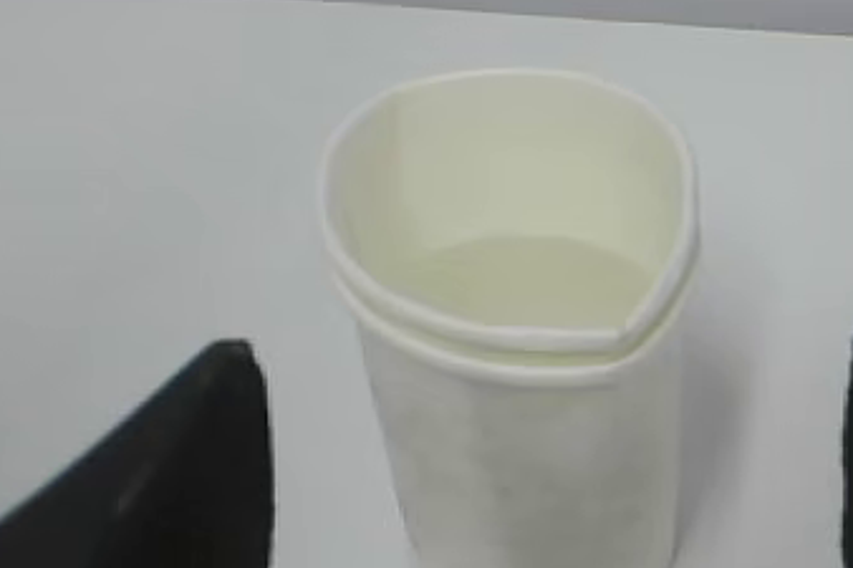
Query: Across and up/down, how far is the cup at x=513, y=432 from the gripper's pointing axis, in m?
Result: It's 0.006 metres left and 0.045 metres down in the gripper's frame.
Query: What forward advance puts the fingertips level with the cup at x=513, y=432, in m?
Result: The cup at x=513, y=432: 0.058 metres.
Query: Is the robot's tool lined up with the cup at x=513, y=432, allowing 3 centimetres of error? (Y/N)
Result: N
